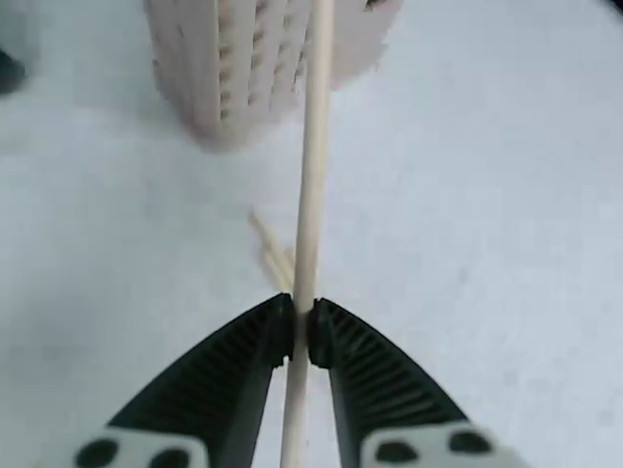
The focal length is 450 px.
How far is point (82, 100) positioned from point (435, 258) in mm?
226

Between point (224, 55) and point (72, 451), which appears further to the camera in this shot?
point (224, 55)

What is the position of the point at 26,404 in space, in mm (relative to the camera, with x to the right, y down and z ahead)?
(-137, 82, 217)

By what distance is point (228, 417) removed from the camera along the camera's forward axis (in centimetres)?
8.5

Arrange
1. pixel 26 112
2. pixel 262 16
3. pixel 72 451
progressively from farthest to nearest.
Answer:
pixel 26 112 → pixel 262 16 → pixel 72 451

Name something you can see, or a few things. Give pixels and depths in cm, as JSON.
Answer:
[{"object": "basket", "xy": [272, 66], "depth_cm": 22.6}]

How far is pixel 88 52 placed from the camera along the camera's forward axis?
0.267 m

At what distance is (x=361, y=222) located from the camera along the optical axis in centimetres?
27.0

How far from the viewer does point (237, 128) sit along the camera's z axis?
0.848 ft

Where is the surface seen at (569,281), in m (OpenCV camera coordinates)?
(0.164, 0.030, 0.283)

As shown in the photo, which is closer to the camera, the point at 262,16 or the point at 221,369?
the point at 221,369

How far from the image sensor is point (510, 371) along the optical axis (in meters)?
0.262

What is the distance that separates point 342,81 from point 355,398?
23.8 cm

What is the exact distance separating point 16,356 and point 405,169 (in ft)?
0.772

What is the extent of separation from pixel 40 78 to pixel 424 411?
27.5cm

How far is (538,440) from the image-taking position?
254 millimetres

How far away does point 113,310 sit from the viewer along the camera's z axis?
23.5 cm

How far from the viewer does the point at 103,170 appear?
0.252 m
